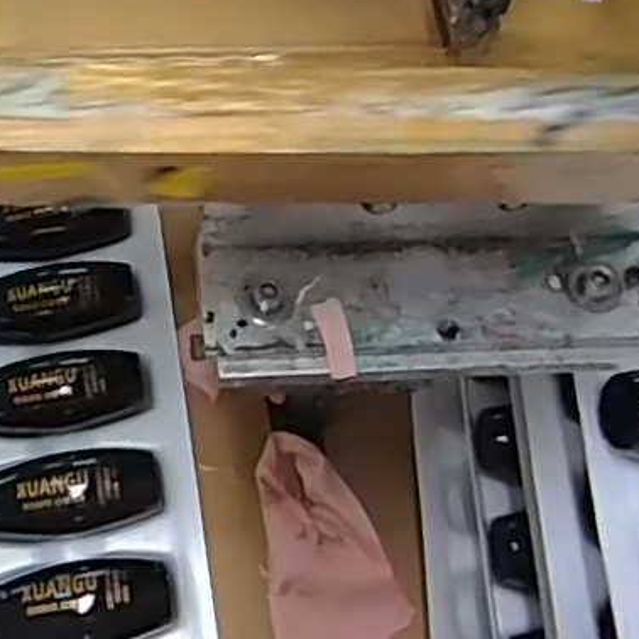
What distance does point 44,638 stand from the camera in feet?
1.51

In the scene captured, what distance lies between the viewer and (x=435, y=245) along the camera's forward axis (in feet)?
0.99

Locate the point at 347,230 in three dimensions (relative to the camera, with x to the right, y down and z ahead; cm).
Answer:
(0.7, -2.7, 28.9)

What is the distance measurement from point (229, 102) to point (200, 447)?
306mm

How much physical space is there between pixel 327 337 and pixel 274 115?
0.297ft

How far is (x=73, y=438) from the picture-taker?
0.46m

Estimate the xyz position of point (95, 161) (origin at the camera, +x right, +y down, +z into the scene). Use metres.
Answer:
(-0.049, -0.034, 0.199)

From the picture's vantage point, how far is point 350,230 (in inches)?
11.39

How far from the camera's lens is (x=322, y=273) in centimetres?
29.1

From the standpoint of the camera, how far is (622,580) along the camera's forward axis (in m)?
0.36

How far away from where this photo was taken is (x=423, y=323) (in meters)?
0.29

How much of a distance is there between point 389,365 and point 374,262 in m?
0.03

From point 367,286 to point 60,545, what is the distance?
0.767ft

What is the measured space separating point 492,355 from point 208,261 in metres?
0.09

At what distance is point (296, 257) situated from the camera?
29.2 centimetres

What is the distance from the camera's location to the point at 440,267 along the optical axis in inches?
11.74

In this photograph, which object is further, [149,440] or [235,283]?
[149,440]

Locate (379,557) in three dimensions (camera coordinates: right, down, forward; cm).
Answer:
(2.5, 10.9, 45.9)

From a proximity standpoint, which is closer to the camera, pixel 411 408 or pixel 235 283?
pixel 235 283

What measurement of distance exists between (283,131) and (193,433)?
298 mm
